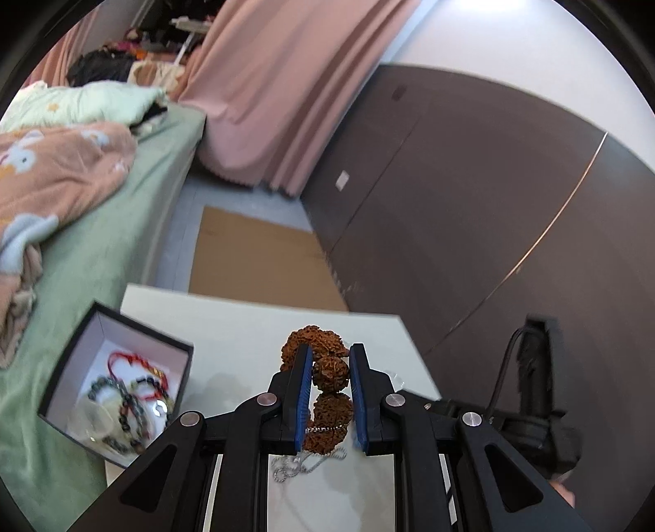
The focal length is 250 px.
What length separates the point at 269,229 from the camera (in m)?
1.339

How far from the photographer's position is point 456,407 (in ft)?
0.471

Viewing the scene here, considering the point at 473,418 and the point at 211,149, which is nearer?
the point at 473,418

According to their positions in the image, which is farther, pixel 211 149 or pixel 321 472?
pixel 211 149

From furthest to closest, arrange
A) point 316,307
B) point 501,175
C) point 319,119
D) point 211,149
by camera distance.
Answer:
point 319,119, point 211,149, point 316,307, point 501,175

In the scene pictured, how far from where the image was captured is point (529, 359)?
149mm

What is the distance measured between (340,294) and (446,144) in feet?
2.692

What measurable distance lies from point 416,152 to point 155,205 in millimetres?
966

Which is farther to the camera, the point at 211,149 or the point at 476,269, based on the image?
the point at 211,149

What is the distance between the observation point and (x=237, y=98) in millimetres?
1145

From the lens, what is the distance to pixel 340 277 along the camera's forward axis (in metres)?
1.245

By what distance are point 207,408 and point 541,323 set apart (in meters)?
0.306

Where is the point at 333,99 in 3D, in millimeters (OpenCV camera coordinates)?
(34, -1027, 1317)

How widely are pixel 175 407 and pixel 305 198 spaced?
5.643ft

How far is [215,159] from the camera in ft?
4.144

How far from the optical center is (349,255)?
1.214m

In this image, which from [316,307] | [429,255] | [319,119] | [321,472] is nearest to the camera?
[321,472]

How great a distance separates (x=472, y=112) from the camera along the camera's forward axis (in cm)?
72.4

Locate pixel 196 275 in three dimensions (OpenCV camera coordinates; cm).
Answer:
(-48.9, 2.9, 86.2)

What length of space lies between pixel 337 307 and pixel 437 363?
523 millimetres

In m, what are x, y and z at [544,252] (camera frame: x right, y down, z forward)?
(0.576, -0.051, 0.491)

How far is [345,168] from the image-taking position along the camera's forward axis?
4.526 feet

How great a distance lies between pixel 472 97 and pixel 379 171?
571 millimetres
